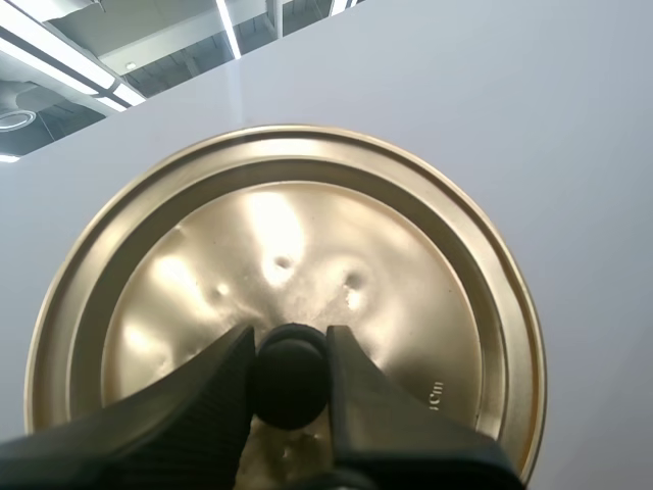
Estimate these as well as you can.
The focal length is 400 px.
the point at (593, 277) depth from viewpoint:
0.42 m
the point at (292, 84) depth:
0.36 m
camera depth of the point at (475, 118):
0.38 m
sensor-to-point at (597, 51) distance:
0.39 m
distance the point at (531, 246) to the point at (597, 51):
0.20 m
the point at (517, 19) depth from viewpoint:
0.38 m
